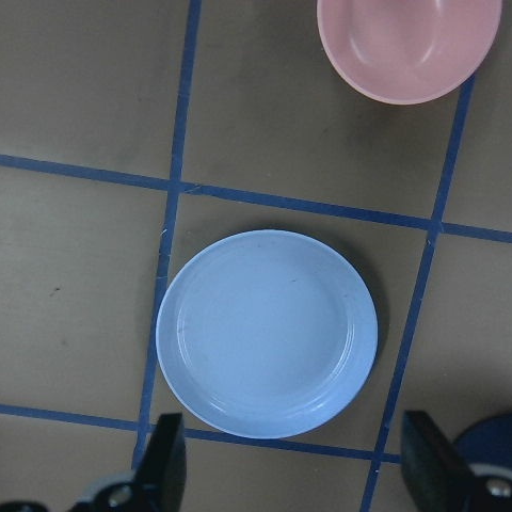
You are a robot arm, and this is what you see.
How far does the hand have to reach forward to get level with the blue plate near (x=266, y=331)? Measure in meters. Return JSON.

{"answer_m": 0.299}

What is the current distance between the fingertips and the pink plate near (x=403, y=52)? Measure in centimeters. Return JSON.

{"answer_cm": 34.8}

